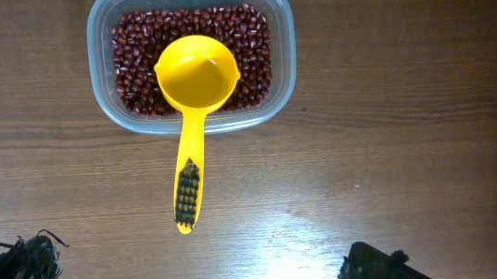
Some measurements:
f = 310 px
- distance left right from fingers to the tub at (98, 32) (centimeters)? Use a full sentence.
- The left-right offset of the tub at (98, 32) with respect to the end effector is 8.0 centimeters to the left.
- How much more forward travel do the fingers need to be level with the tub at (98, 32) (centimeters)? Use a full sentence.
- Counting only the direction the gripper points, the tub at (98, 32) is ahead of the jaw tips by 17.0 centimeters.
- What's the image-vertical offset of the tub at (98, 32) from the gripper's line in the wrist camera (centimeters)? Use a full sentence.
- In the tool frame, the up-or-down offset from the tool line to the tub at (98, 32) is 5.3 centimeters up.
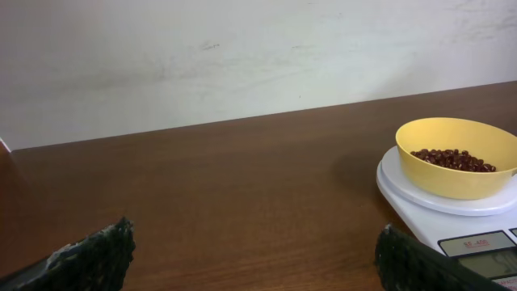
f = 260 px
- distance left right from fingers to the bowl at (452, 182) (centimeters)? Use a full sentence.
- The left-right offset of the bowl at (452, 182) with respect to the end effector is 19.4 centimeters to the right.
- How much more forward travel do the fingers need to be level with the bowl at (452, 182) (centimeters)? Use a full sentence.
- Counting only the direction the gripper points, the bowl at (452, 182) is ahead of the jaw tips by 14.7 centimeters.
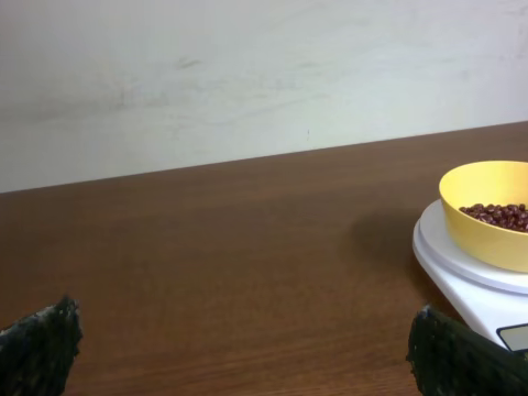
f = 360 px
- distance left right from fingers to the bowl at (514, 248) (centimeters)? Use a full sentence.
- The left-right offset of the bowl at (514, 248) with respect to the end effector is 19.4 centimeters to the right.
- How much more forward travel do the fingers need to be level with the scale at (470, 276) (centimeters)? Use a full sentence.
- Counting only the direction the gripper points, the scale at (470, 276) is ahead of the jaw tips by 16.3 centimeters.
